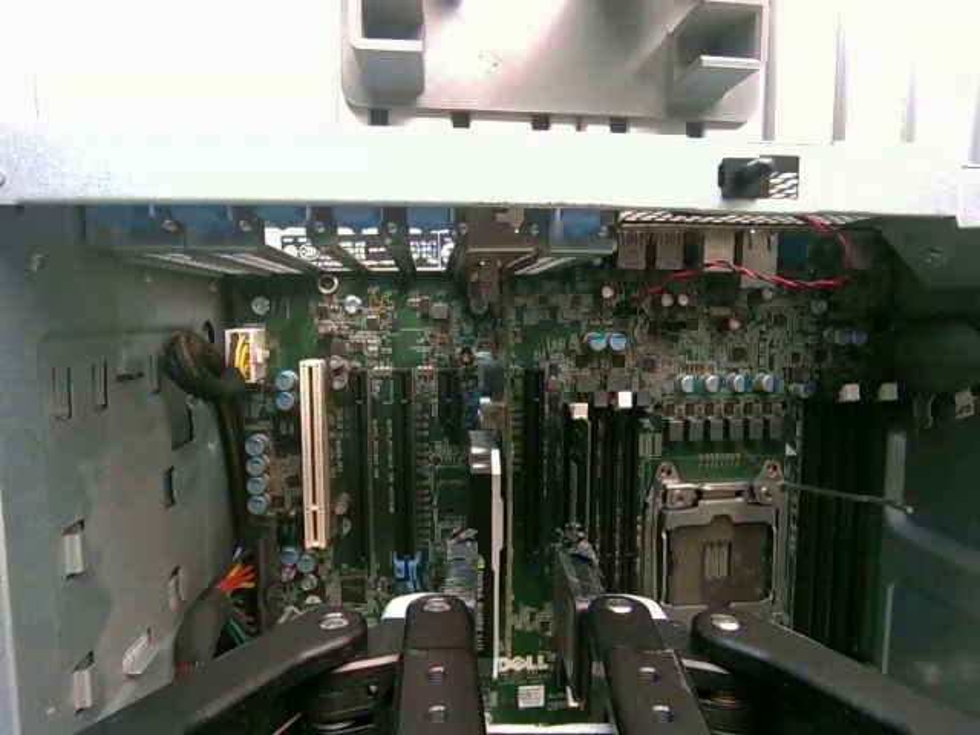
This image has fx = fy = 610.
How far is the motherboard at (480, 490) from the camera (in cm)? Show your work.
Real size ~ 27.3 cm
Edges: (254, 520), (802, 448)
Size in pixels = sqrt((802 - 254)**2 + (520 - 448)**2) = 553 px
Distance = focal length * real size / size in pixels = 610 * 27.3 / 553 = 30.1 cm
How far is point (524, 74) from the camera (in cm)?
29.3
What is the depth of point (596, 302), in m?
0.290
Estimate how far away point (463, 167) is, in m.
0.132
